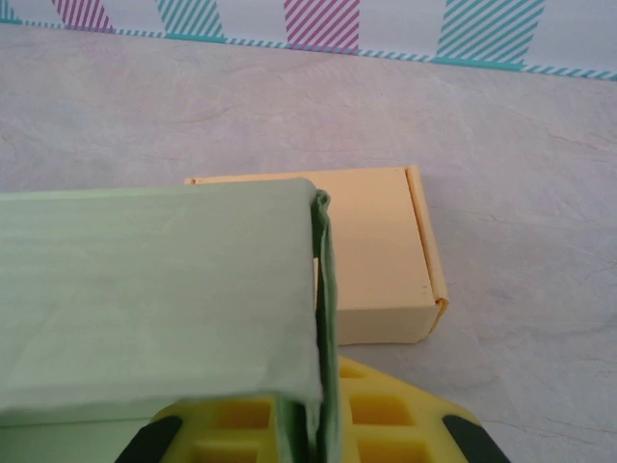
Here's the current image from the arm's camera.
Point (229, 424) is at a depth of 6.9 centimeters.
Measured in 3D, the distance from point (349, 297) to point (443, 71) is 29.5 centimeters.
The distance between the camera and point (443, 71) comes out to 37.9 centimeters.
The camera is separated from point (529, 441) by 18.5 centimeters.
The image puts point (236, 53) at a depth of 43.5 centimeters.
